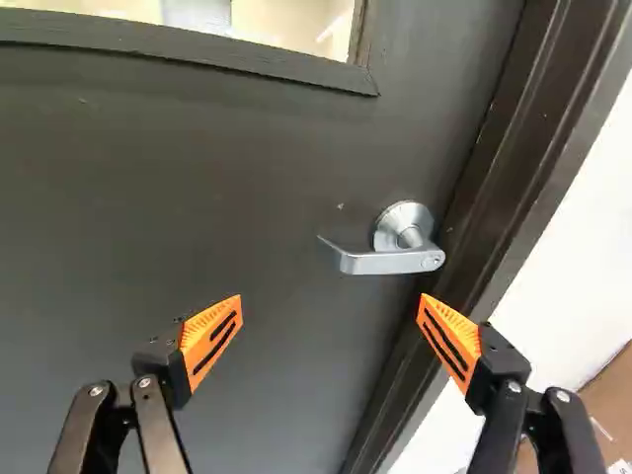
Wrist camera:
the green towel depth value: green towel not visible
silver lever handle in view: yes
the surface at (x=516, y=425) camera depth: 0.088 m
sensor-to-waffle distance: no waffle in this image
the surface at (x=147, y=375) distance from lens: 0.103 m
